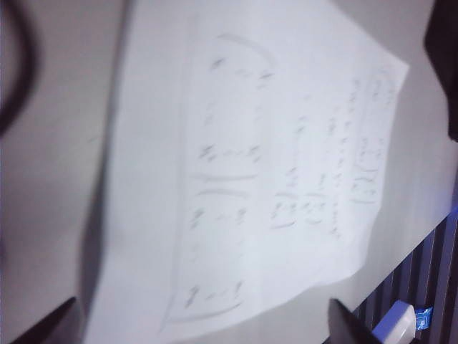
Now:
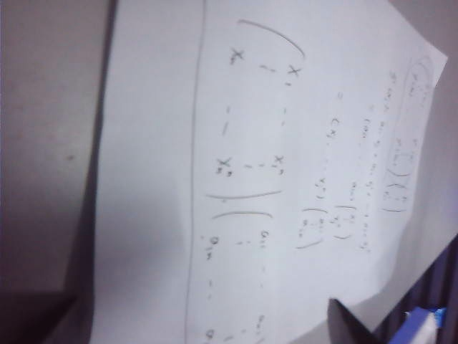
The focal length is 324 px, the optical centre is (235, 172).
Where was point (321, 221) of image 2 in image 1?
[293, 205]
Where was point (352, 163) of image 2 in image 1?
[320, 156]
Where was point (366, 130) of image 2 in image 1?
[332, 129]
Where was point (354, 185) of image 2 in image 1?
[323, 177]
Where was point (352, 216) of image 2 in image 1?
[322, 204]
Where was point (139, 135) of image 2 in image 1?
[139, 124]
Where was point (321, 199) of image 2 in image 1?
[292, 186]
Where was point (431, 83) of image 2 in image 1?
[395, 89]
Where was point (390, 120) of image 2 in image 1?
[355, 121]
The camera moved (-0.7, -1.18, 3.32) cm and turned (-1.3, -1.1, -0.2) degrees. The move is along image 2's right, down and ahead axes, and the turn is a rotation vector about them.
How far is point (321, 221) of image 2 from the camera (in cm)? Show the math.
In image 1: (293, 205)
Lens distortion: small
With the camera's turn undone = (293, 205) rotated by (1.3, 1.1, 0.2) degrees = (299, 198)
Parallax in y = 198 − 221 = -23 px
Pixels from centre = 198 − 172 = 26 px
Depth = (focal length × move down − pixels from centre × move ahead) ÷ parallax = (324 × (-1.18) − 26 × 3.32) ÷ (-23) = (-382.32 − 86.32) ÷ (-23) = -468.64 ÷ (-23) = 20.4 cm
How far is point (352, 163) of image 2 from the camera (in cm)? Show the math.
In image 1: (320, 156)
Lens distortion: small
With the camera's turn undone = (320, 156) rotated by (1.3, 1.1, 0.2) degrees = (327, 149)
Parallax in x = 327 − 352 = -25 px
Pixels from centre = 327 − 235 = 92 px
Depth = (focal length × move right − pixels from centre × move ahead) ÷ parallax = (324 × (-0.7) − 92 × 3.32) ÷ (-25) = (-226.8 − 305.44) ÷ (-25) = -532.24 ÷ (-25) = 21.3 cm
